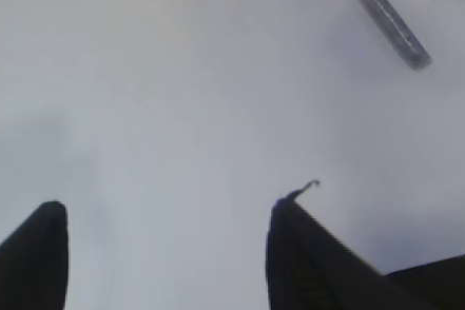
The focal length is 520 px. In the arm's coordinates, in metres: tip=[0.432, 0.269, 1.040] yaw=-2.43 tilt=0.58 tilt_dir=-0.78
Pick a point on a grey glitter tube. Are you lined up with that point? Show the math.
Grey glitter tube: pixel (396, 32)
Where the gripper would land: (179, 218)
Offset right in the image ≈ 0.165 m
Offset up in the image ≈ 0.143 m
Image right, in the arm's axes = (cos(yaw), sin(yaw)) = (cos(-2.43), sin(-2.43)) = (-0.757, -0.653)
Image up, in the arm's axes = (-sin(yaw), cos(yaw)) = (0.653, -0.757)
Move = offset right × image right + offset up × image up = 0.165 × (-0.757, -0.653) + 0.143 × (0.653, -0.757) = (-0.032, -0.216) m
Target = tip + move = (0.432, 0.269) + (-0.032, -0.216) = (0.400, 0.053) m
Length of the move = √((-0.032)² + (-0.216)²) = 0.218 m
Lined up (within 0.02 m)? 0.218 ≥ 0.02, so no
